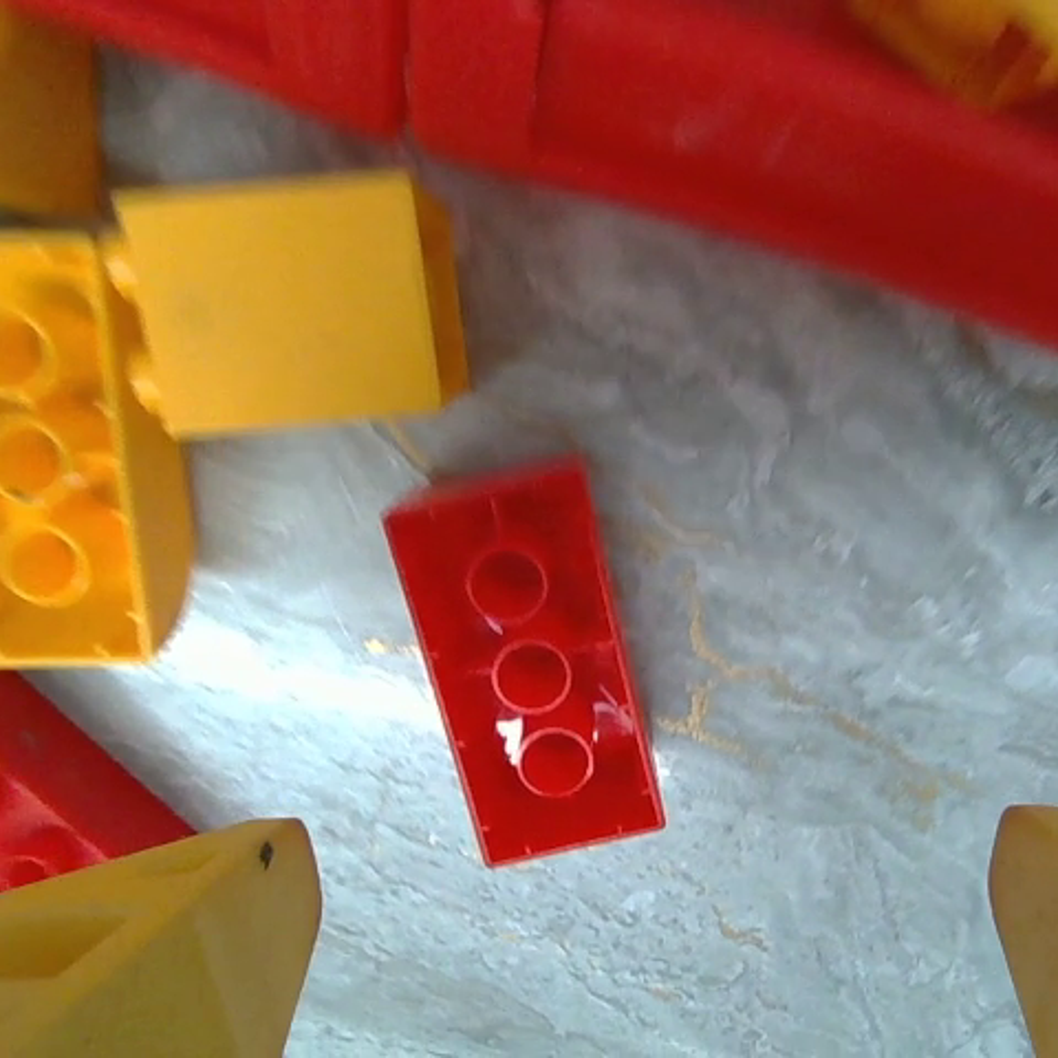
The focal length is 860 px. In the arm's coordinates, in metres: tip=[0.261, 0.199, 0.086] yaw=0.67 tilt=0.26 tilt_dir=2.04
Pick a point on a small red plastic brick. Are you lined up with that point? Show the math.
Small red plastic brick: at (523, 657)
Spot straight below the gripper: (637, 683)
Offset right in the picture ≈ -0.018 m
Offset up in the picture ≈ 0.006 m
Picture right, in the arm's axes = (cos(yaw), sin(yaw)) = (cos(0.67), sin(0.67)) = (0.784, 0.621)
Picture up, in the arm's axes = (-sin(yaw), cos(yaw)) = (-0.621, 0.784)
Move = offset right * picture right + offset up * picture up = -0.018 * (0.784, 0.621) + 0.006 * (-0.621, 0.784) = (-0.018, -0.006) m
Goal = tip + move = (0.261, 0.199) + (-0.018, -0.006) = (0.243, 0.193) m
Length of the move = sqrt((-0.018)^2 + (-0.006)^2) = 0.019 m
Lined up (within 0.02 m)? 0.019 < 0.02, so yes
